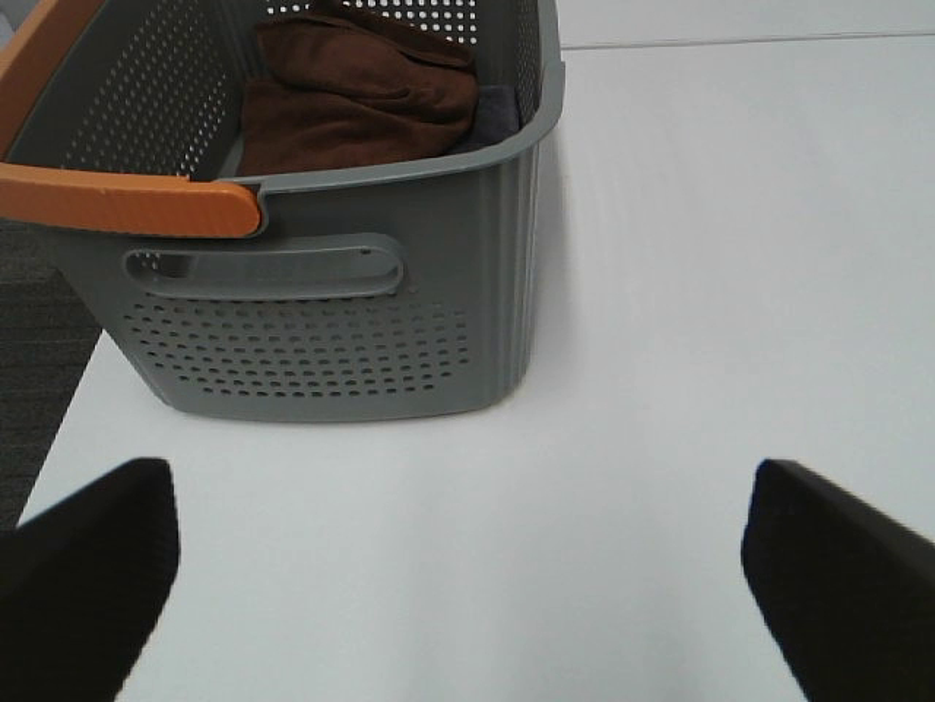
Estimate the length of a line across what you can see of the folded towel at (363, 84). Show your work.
Real size: about 17.2 cm
Opposite edges: (244, 94), (475, 75)
Apparent size = sqrt((475 - 244)^2 + (94 - 75)^2) = 232 px
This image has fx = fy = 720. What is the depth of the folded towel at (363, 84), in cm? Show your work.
Distance = focal length * real size / apparent size = 720 * 17.2 / 232 = 53.4 cm
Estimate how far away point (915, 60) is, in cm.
57.0
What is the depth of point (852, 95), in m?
0.547
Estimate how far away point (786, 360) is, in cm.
40.3
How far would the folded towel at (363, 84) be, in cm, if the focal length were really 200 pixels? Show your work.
Distance = focal length * real size / apparent size = 200 * 17.2 / 232 = 14.8 cm
